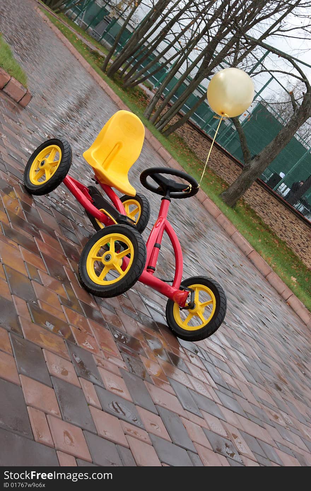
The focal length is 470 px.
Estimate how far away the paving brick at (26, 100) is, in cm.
632.8
